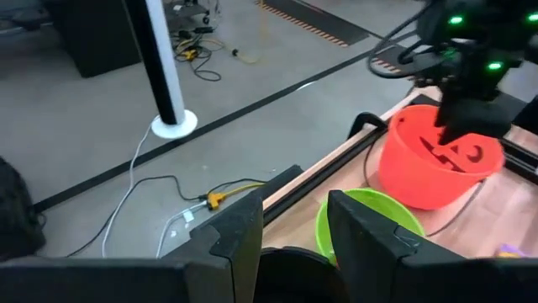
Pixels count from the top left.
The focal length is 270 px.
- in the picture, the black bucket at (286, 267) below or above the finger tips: below
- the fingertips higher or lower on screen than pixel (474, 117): lower
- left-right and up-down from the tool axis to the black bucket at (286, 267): right 1 cm / down 18 cm
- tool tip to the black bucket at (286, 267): 24 cm
